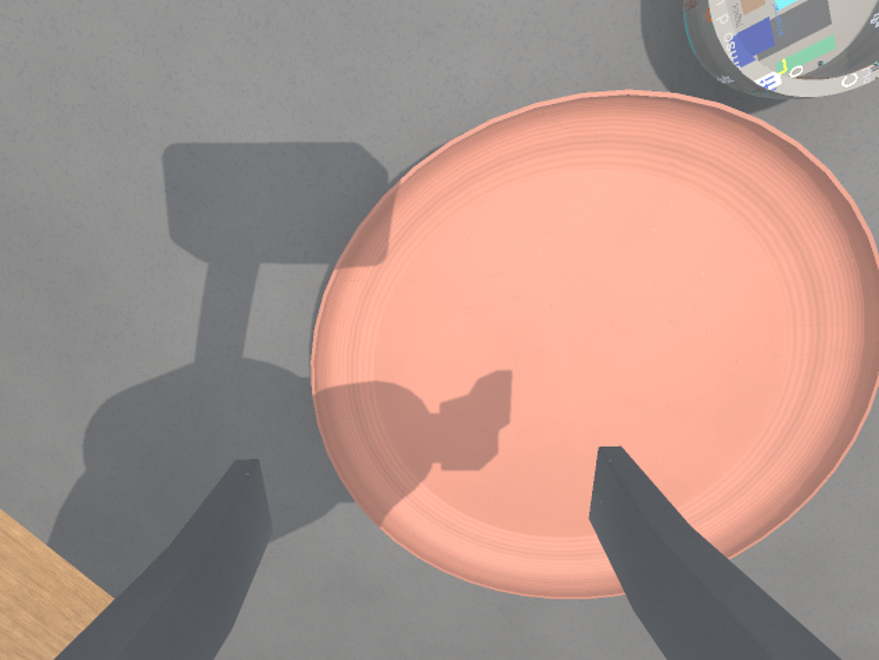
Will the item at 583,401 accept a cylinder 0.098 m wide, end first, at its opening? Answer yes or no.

yes

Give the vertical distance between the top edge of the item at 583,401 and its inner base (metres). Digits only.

0.013

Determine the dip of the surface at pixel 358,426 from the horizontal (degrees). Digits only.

23

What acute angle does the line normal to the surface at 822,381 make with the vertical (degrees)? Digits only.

26

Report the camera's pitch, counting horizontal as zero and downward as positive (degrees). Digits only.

69

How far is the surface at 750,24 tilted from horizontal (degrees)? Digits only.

0

